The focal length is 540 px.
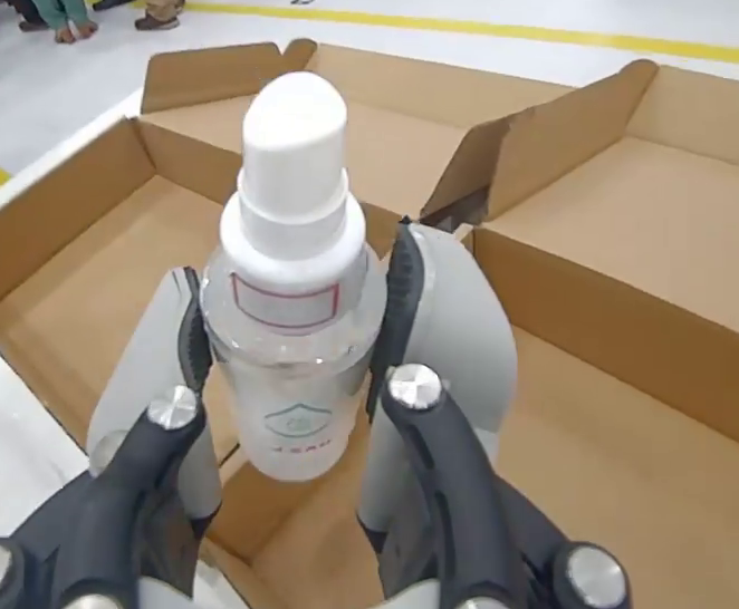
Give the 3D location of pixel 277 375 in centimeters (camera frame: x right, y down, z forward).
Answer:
(-1.9, 1.4, 10.4)

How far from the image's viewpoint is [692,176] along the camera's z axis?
366 mm

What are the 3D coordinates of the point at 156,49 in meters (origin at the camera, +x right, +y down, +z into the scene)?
(-1.043, -1.227, 2.409)

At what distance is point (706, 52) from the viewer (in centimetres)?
156.6

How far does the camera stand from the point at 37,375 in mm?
363

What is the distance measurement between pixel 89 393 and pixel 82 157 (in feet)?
0.711

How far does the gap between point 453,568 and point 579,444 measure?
0.794ft

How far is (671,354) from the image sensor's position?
272 mm

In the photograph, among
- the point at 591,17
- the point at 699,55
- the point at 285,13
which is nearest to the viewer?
the point at 699,55

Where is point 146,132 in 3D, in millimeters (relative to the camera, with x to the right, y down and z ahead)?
(-206, -155, 457)

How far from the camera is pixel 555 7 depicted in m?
1.903

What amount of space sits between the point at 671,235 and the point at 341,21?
223.3 centimetres

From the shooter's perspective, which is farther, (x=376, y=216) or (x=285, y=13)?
(x=285, y=13)

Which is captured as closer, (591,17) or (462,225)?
(462,225)

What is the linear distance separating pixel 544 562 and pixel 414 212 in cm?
25.9

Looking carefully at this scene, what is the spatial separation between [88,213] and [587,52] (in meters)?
1.676

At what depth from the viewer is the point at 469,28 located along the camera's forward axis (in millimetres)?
1915

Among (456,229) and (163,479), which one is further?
(456,229)

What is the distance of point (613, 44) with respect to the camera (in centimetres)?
167.8

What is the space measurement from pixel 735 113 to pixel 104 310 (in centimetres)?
49.0

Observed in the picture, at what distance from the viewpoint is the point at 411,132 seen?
18.21 inches

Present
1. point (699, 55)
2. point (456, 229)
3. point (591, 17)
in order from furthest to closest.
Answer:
point (591, 17)
point (699, 55)
point (456, 229)

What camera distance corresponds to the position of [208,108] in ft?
1.582
